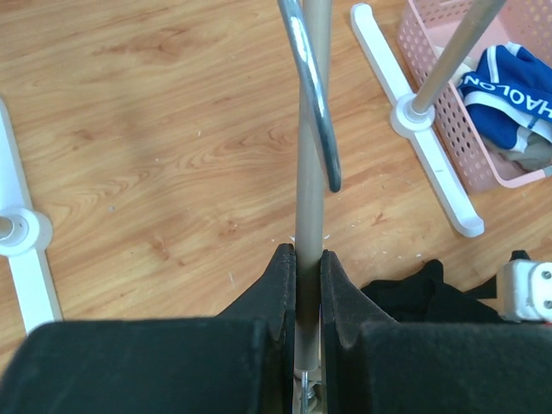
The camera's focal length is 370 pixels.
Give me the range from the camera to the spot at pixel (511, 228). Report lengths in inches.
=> About 19.2 inches from the camera.
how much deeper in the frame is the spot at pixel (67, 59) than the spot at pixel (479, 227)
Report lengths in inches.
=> It's 2.8 inches farther away.
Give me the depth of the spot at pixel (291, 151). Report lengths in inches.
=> About 20.0 inches.
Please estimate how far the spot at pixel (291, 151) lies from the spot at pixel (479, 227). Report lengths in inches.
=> Straight line: 10.6 inches.
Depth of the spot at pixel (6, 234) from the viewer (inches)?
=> 16.9 inches.
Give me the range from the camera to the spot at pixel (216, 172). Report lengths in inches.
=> Roughly 19.7 inches from the viewpoint.
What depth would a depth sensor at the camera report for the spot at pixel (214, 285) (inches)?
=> Roughly 18.3 inches.
